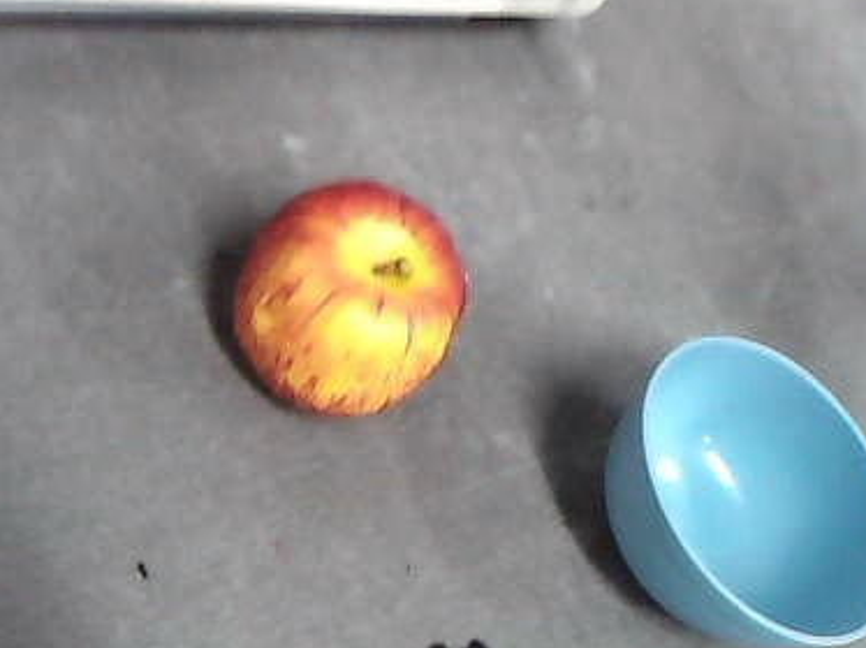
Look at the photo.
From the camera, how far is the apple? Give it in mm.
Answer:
Roughly 323 mm from the viewpoint.
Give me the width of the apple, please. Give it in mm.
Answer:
I'd estimate 70 mm.
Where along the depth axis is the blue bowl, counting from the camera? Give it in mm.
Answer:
The camera is 436 mm from the blue bowl.
